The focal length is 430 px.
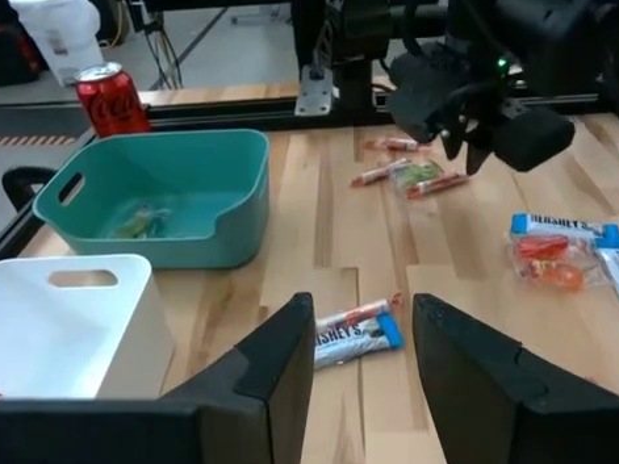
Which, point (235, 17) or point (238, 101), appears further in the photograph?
point (235, 17)

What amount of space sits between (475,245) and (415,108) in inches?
5.70

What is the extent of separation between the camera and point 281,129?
0.619m

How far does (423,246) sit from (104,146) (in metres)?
0.355

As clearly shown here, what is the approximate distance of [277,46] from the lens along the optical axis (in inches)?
138.23

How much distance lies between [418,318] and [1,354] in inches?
13.88

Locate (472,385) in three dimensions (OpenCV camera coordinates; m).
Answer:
(0.028, 0.026, 0.071)

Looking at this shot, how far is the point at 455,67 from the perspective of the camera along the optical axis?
1.142ft

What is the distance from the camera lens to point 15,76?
3320 millimetres

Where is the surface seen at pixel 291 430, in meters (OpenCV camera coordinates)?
(-0.003, 0.035, 0.075)

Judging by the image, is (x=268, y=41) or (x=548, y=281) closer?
(x=548, y=281)

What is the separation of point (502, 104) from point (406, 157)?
173 millimetres

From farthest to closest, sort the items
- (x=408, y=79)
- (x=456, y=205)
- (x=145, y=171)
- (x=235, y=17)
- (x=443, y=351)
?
1. (x=235, y=17)
2. (x=145, y=171)
3. (x=456, y=205)
4. (x=408, y=79)
5. (x=443, y=351)

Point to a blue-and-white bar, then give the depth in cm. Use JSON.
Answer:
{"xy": [355, 331], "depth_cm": 32.8}

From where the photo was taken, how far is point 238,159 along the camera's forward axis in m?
0.468

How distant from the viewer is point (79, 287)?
13.46 inches

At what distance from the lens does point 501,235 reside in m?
0.408

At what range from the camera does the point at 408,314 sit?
0.349 metres
